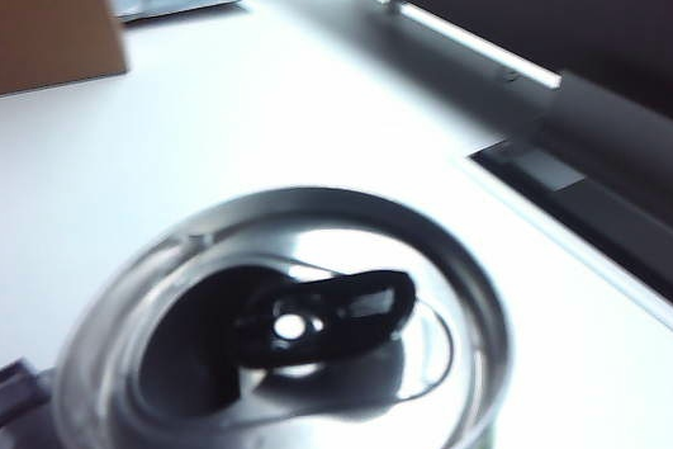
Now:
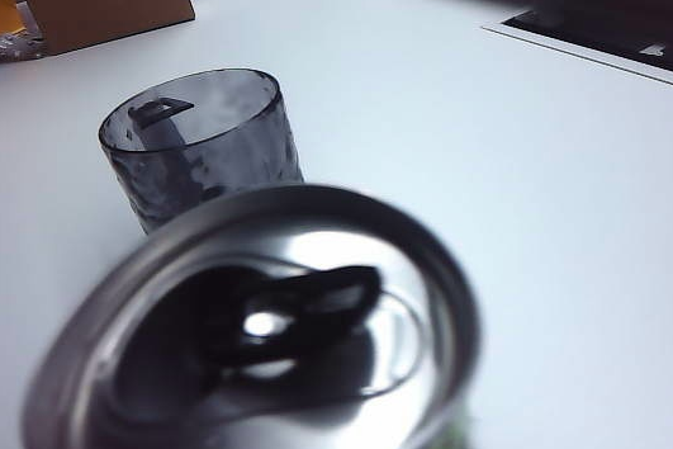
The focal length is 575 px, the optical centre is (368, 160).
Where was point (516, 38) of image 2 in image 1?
[481, 186]
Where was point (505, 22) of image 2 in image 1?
[472, 155]
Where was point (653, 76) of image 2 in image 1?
[629, 289]
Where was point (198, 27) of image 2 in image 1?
[132, 83]
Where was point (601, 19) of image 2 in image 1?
[577, 173]
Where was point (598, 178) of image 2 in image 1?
out of view
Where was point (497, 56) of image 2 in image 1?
[460, 212]
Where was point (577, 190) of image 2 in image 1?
out of view
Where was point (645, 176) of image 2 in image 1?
out of view
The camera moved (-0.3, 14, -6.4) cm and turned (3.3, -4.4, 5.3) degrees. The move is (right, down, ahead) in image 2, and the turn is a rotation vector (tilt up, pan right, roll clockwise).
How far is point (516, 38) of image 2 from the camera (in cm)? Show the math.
Match in image 1: (481, 186)
Lens distortion: small
Without the rotation = (481, 186) rotated by (-3.3, 4.4, -5.3) degrees = (532, 207)
Shift in y = 207 − 38 = 169 px
Pixels from centre = 207 − 160 = 47 px
Depth = (focal length × move down − pixels from centre × move ahead) ÷ shift = (575 × 14 − 47 × (-6.4)) ÷ 169 = (8050 − (-300.8)) ÷ 169 = 8350.8 ÷ 169 = 49.4 cm
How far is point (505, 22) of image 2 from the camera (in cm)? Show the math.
Match in image 1: (472, 155)
Lens distortion: small
Without the rotation = (472, 155) rotated by (-3.3, 4.4, -5.3) degrees = (519, 176)
Shift in y = 176 − 22 = 154 px
Pixels from centre = 176 − 160 = 16 px
Depth = (focal length × move down − pixels from centre × move ahead) ÷ shift = (575 × 14 − 16 × (-6.4)) ÷ 154 = (8050 − (-102.4)) ÷ 154 = 8152.4 ÷ 154 = 52.9 cm
